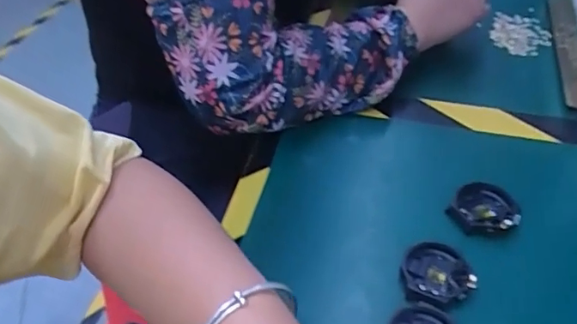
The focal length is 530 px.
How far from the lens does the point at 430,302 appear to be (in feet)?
1.181

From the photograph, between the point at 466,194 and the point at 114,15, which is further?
the point at 114,15

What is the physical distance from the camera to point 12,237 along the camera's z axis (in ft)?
0.949

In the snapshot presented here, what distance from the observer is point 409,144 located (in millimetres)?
484

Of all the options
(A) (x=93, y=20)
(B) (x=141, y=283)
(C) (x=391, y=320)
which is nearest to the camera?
(B) (x=141, y=283)

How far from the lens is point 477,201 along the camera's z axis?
16.95 inches

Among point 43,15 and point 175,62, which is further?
point 43,15

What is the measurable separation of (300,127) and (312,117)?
0.015m

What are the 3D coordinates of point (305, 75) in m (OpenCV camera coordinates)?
(0.015, -0.077, 0.470)

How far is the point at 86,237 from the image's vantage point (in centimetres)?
31.8

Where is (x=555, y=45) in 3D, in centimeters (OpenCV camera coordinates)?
(30.9, -13.5, 60.7)

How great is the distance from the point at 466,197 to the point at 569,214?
0.354ft

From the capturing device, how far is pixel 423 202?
429 millimetres

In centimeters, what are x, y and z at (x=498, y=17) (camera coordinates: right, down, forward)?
(25.4, -17.5, 63.5)

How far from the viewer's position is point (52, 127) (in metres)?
0.312

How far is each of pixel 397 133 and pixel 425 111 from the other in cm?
4.5

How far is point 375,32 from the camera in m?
0.499

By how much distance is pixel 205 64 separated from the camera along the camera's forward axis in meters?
0.433

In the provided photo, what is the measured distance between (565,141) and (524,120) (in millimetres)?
43

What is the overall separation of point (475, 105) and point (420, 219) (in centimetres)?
17.1

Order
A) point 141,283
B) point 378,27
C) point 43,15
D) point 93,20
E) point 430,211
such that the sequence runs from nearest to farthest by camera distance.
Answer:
point 141,283, point 430,211, point 378,27, point 93,20, point 43,15

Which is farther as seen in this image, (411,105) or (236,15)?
(411,105)

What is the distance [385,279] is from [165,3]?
0.272 meters
